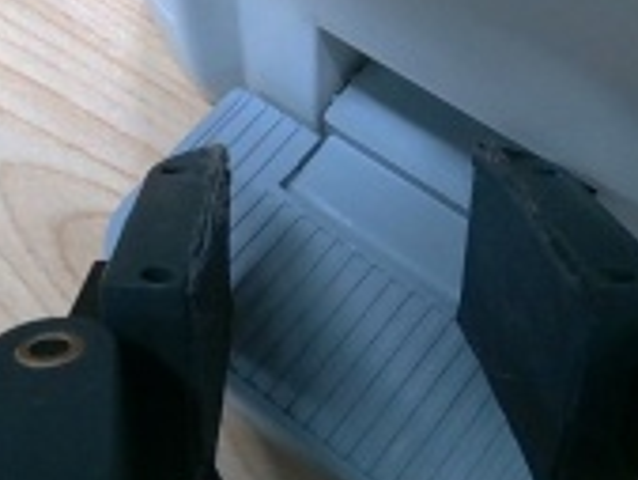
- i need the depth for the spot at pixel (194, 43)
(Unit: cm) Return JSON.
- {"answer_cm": 11.0}
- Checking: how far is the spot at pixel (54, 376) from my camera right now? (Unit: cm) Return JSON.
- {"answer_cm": 6.4}
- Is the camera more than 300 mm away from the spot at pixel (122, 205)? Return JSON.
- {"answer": false}
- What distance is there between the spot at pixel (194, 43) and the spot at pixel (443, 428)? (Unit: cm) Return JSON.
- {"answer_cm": 5.9}
